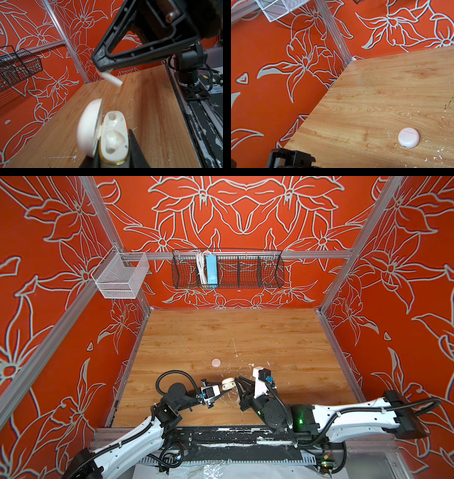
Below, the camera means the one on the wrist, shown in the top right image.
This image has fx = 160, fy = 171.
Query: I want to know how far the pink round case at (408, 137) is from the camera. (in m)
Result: Its depth is about 0.389 meters.
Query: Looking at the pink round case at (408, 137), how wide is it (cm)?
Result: Somewhere near 5.0 centimeters.
